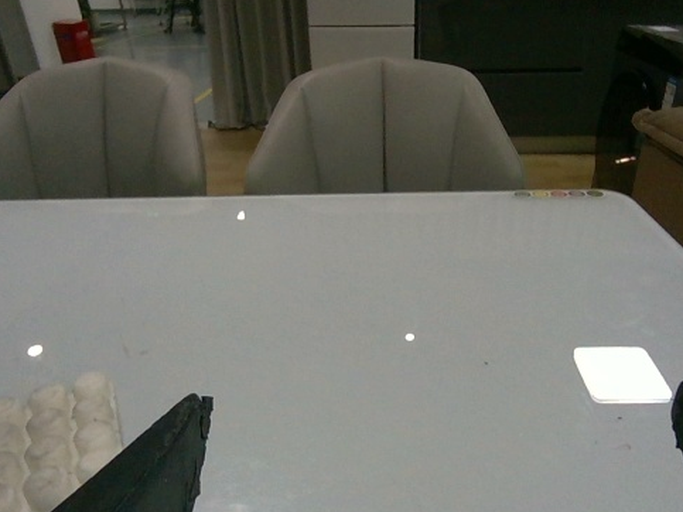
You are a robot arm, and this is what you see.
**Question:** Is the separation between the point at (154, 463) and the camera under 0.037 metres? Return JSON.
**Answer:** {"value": false}

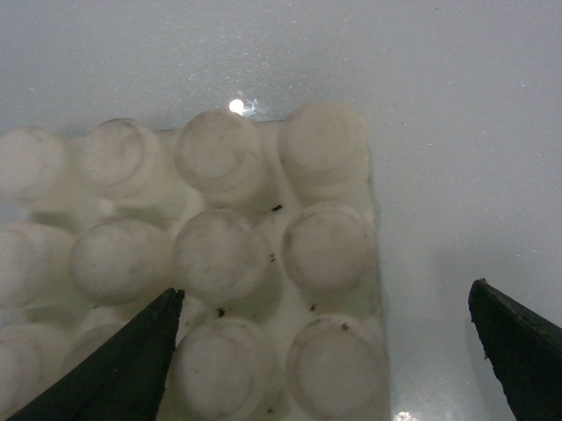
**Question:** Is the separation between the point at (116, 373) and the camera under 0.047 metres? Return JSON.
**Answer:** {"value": false}

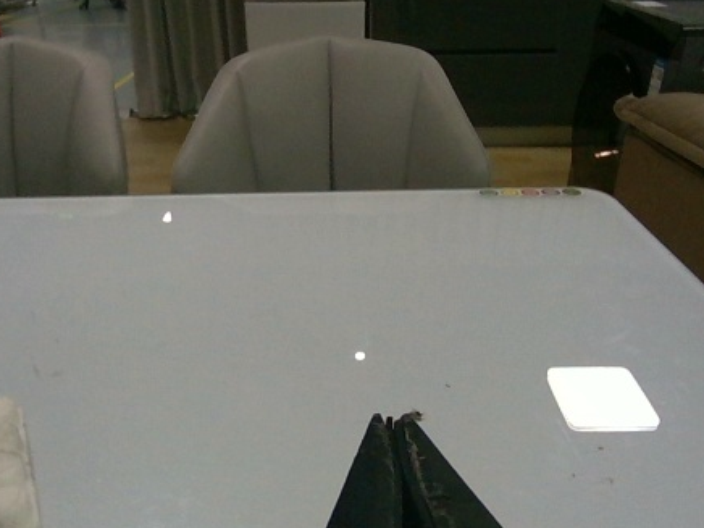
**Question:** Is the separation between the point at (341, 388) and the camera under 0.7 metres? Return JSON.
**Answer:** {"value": true}

